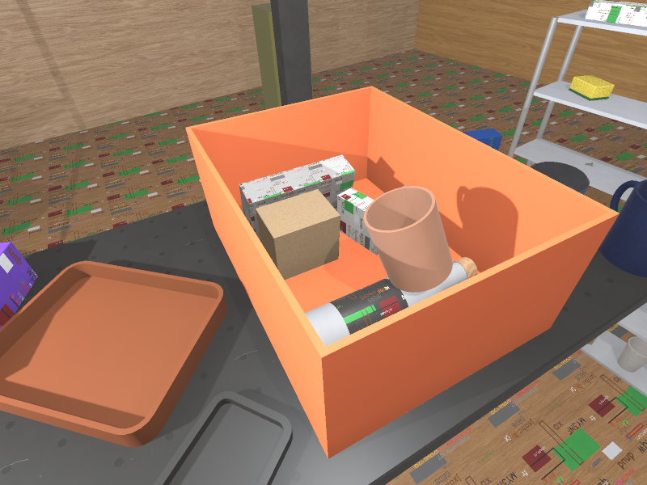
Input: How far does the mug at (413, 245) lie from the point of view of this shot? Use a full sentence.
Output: The depth at the mug at (413, 245) is 35.7 cm.
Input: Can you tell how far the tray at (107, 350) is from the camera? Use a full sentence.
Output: The distance between the camera and the tray at (107, 350) comes out to 43.8 cm.
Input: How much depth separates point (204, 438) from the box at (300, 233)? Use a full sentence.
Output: The difference in camera distance, the box at (300, 233) minus point (204, 438), is 11.0 cm.
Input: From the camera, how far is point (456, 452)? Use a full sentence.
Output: From where the picture was taken, point (456, 452) is about 115.2 cm away.
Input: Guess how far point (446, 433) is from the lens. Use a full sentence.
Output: Point (446, 433) appears at a camera distance of 35.9 cm.
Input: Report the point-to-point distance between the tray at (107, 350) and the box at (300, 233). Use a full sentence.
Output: Taking depth into account, the tray at (107, 350) and the box at (300, 233) are 26.5 cm apart.
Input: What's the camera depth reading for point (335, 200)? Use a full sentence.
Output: From where the picture was taken, point (335, 200) is about 58.1 cm away.
